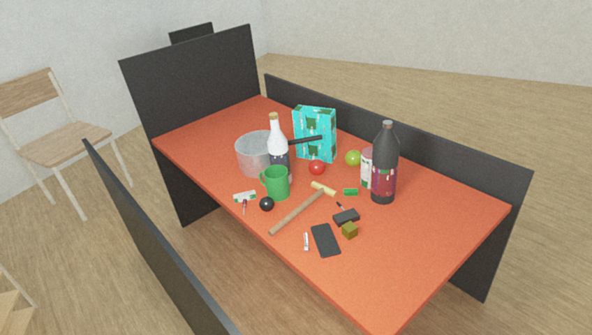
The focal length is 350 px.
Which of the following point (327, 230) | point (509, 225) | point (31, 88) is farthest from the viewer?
point (31, 88)

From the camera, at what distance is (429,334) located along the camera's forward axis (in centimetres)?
150.3

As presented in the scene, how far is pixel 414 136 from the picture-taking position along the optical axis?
4.826 ft

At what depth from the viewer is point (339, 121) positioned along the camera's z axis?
1.793 meters

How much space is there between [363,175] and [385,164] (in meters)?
0.166

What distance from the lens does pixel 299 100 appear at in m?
1.970

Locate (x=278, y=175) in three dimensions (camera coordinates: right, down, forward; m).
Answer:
(-0.066, 0.031, 1.360)

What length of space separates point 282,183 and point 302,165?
0.791ft

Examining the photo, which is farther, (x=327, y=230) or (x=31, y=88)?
(x=31, y=88)

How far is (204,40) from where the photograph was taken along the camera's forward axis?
178.7 centimetres

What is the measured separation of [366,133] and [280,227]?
72.5cm

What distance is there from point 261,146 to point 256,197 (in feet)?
1.028

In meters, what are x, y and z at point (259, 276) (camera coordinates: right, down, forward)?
(-0.190, 0.563, 1.828)

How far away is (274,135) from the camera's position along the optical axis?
128.0 centimetres

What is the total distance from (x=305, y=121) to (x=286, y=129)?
351 millimetres

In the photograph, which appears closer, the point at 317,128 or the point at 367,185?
the point at 367,185

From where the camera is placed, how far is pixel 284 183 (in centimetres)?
128.9

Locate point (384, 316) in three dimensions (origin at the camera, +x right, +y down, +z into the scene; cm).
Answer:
(23.0, 38.8, 91.8)

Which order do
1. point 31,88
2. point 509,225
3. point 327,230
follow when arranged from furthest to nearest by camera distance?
point 31,88, point 509,225, point 327,230

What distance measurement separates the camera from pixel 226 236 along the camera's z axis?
2076mm

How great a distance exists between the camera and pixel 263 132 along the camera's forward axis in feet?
5.081

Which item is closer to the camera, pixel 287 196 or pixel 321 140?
pixel 287 196

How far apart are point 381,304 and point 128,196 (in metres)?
0.899
